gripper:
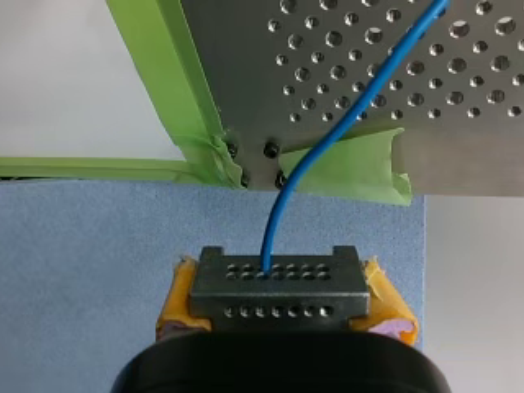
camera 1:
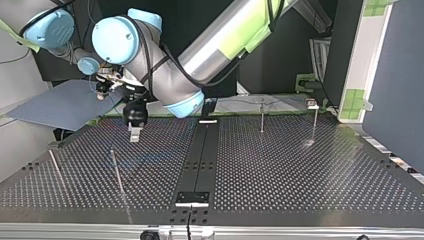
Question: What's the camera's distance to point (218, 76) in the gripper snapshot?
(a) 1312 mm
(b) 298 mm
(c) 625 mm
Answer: (b) 298 mm

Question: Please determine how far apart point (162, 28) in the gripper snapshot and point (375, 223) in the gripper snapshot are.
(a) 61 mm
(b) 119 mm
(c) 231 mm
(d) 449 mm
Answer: (c) 231 mm

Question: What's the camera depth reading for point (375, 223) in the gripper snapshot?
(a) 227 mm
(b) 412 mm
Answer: (b) 412 mm

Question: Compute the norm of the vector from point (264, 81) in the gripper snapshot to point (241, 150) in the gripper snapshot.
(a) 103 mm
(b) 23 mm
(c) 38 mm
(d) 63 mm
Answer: (d) 63 mm

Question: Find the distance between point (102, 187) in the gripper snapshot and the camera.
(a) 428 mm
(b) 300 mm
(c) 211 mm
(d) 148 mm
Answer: (a) 428 mm

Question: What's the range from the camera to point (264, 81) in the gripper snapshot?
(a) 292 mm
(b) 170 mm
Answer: (a) 292 mm

